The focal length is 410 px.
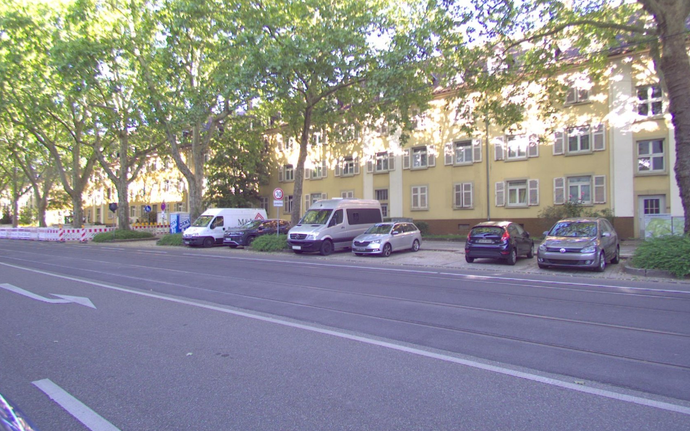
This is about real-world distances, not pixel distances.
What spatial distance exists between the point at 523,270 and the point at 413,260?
4593mm

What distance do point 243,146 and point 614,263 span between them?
3030cm

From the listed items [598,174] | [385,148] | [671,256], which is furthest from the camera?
[385,148]

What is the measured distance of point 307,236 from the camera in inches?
704

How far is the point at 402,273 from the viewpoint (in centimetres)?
1133

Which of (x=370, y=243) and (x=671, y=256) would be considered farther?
(x=370, y=243)

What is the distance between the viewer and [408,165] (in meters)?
30.9

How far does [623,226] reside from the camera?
74.0 feet

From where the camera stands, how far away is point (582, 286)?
8716 millimetres

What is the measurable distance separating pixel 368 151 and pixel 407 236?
1529cm

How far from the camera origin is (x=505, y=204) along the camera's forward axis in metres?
26.6

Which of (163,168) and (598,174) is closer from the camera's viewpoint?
(598,174)

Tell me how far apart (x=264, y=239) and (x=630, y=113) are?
20842mm

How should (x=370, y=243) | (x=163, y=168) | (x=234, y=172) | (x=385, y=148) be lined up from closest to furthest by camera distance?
(x=370, y=243), (x=385, y=148), (x=234, y=172), (x=163, y=168)

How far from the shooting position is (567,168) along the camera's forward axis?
80.3ft

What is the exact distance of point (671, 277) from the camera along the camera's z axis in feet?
36.0

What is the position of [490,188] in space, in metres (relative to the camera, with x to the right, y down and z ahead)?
(9.64, -1.73, 27.15)

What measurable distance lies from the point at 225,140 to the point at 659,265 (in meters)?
34.7

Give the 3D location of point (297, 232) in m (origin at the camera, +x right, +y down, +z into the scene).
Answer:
(-2.15, 0.75, 18.45)

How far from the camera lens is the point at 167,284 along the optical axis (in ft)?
31.2

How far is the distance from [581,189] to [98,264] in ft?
81.5

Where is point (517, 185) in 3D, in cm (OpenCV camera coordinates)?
(1114, -191, 2658)

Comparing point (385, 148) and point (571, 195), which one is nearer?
point (571, 195)
